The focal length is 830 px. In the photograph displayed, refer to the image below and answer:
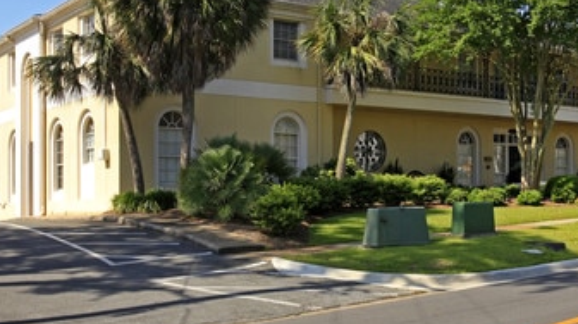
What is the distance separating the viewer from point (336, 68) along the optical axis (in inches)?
981

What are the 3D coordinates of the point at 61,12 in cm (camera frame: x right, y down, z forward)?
(-787, -516, 2911)

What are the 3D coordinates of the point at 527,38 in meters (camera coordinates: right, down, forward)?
(7.70, -3.97, 26.40)

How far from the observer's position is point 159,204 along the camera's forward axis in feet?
76.5

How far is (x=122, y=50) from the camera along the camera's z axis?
75.2ft

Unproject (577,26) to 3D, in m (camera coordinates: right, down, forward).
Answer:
(8.83, -4.13, 24.93)

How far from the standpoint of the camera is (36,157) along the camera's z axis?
31214 mm

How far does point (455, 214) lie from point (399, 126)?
1275 centimetres

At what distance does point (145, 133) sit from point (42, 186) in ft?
23.6

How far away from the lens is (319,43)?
25.4 metres

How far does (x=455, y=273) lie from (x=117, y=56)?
12.5 meters

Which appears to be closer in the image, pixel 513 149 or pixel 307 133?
pixel 307 133

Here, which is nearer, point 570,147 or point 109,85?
point 109,85

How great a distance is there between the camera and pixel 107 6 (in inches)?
879

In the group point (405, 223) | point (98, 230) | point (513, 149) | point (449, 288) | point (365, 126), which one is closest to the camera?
point (449, 288)

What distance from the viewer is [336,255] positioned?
16261 mm

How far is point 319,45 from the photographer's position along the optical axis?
25.4 meters

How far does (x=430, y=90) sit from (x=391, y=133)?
2.28 meters

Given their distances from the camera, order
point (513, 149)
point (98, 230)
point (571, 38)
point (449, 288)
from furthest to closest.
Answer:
point (513, 149)
point (571, 38)
point (98, 230)
point (449, 288)

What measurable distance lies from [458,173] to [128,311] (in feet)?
80.3

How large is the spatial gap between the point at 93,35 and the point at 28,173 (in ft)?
35.4

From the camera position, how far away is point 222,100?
26.3 metres

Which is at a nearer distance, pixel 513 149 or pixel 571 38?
pixel 571 38
